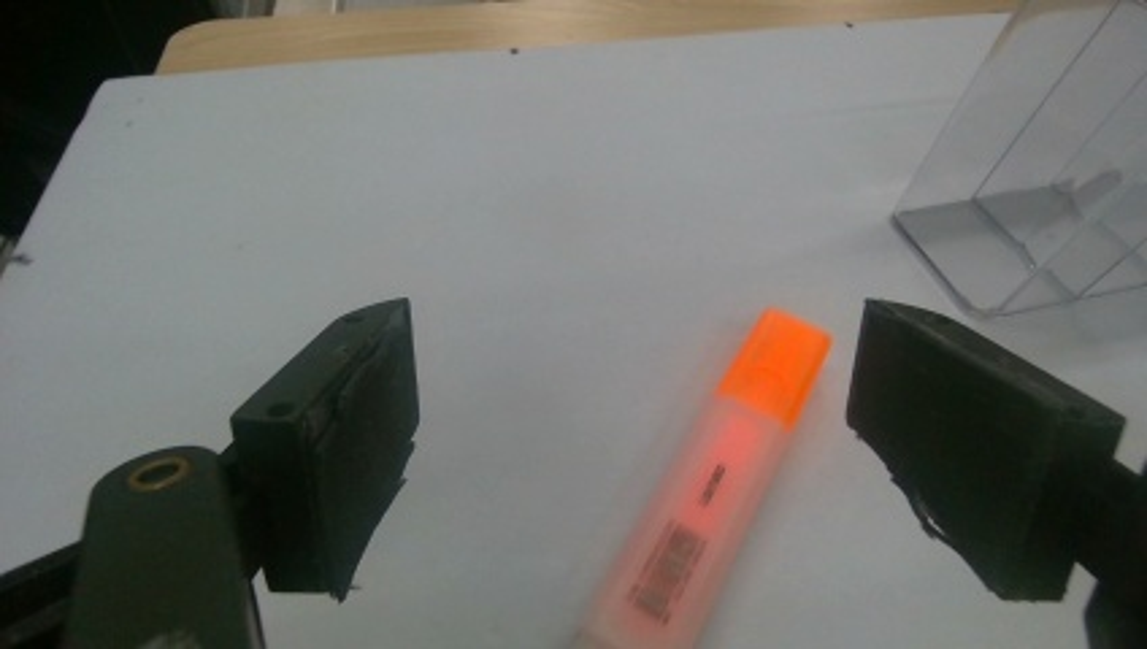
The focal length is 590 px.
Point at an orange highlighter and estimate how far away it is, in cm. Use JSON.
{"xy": [658, 590], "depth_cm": 13.7}
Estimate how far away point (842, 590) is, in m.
0.15
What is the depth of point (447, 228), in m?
0.23
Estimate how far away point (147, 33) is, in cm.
104.0
